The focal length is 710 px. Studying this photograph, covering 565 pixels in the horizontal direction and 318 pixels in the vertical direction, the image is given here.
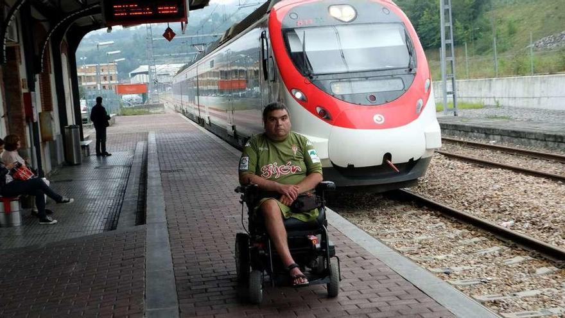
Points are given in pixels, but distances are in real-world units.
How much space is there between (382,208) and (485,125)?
10879mm

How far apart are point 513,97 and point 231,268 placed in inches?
989

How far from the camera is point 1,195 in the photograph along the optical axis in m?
9.30

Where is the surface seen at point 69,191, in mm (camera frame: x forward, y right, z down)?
(12883, -3861, 581)

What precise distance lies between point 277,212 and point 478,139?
1530cm

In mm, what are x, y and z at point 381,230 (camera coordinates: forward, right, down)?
(8617, 1200, 870)

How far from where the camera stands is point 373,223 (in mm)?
9102

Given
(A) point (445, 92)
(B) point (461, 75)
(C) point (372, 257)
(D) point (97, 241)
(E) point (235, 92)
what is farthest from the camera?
(B) point (461, 75)

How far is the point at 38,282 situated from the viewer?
6.12m

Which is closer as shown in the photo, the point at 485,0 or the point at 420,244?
the point at 420,244

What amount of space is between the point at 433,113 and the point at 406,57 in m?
0.93

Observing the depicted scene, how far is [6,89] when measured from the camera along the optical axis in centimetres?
1280

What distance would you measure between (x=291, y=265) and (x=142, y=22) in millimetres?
9912

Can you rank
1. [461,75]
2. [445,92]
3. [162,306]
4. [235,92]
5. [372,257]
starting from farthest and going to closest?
[461,75] → [445,92] → [235,92] → [372,257] → [162,306]

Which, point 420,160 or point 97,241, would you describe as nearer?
point 97,241

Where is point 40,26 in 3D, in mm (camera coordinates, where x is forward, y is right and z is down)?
(16422, -5588, -3049)

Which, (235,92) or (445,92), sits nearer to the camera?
(235,92)

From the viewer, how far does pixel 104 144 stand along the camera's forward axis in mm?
19219

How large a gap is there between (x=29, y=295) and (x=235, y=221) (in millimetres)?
2989

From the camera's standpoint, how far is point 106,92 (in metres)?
46.6

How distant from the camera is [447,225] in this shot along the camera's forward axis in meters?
8.62

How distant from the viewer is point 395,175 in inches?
368

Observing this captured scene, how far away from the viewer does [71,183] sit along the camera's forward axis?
14.0 meters
